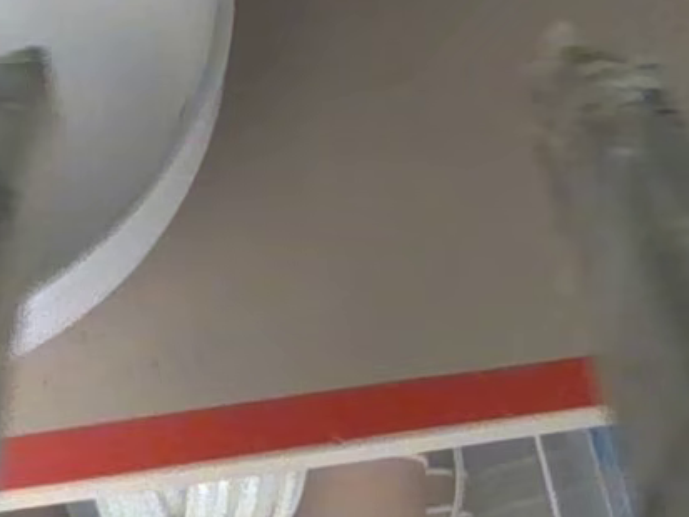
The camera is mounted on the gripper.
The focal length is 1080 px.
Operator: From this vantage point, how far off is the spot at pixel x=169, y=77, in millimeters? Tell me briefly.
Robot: The spot at pixel x=169, y=77 lies at roughly 179 mm from the camera.
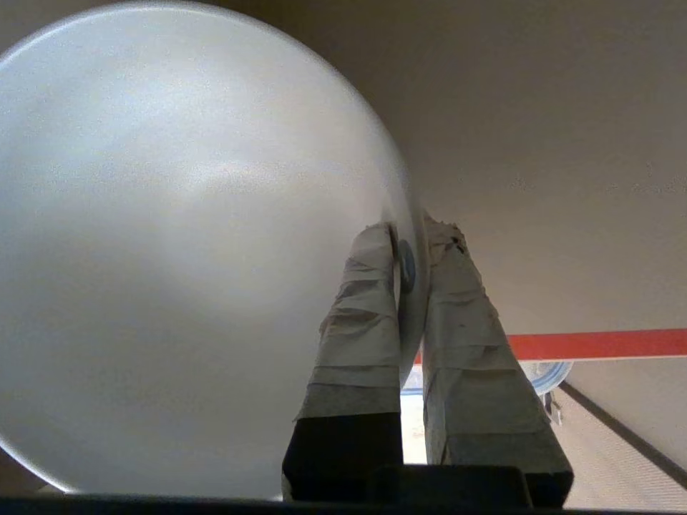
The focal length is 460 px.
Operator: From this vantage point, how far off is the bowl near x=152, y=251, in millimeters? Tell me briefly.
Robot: The bowl near x=152, y=251 lies at roughly 159 mm from the camera.
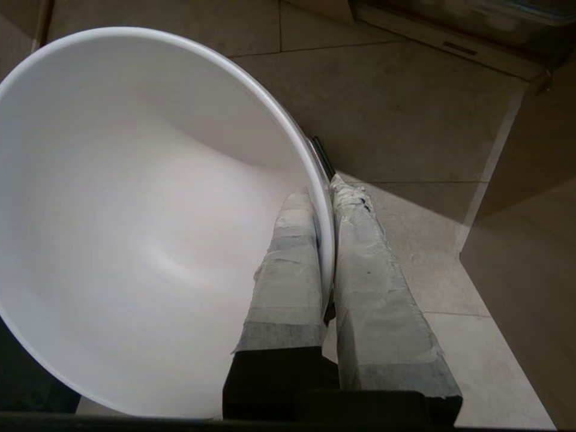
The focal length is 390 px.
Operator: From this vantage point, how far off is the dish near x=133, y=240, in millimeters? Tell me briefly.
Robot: The dish near x=133, y=240 lies at roughly 167 mm from the camera.
